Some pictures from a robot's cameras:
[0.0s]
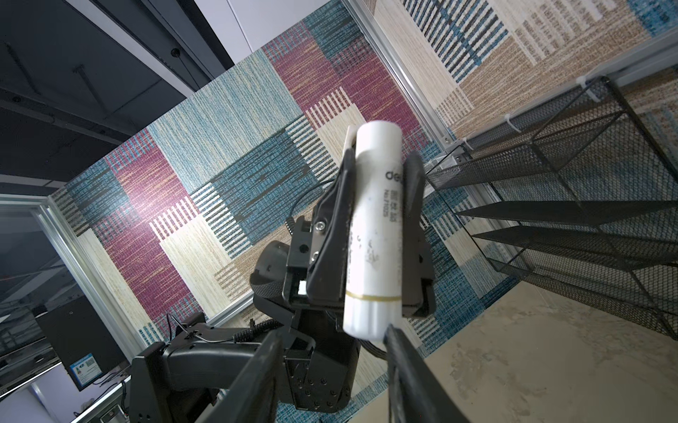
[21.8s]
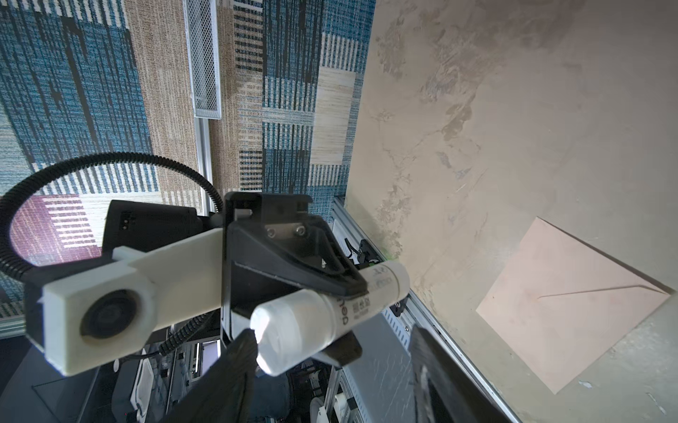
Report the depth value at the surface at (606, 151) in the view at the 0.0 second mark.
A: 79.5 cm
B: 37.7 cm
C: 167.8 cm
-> B
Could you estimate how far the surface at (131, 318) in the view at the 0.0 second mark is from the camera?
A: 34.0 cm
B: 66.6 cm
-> B
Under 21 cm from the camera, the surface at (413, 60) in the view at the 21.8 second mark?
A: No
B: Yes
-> A
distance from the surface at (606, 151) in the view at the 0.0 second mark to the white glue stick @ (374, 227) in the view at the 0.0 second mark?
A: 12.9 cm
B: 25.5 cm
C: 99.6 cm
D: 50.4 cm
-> D
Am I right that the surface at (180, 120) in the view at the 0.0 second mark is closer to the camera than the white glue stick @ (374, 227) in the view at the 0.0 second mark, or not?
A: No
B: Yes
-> A
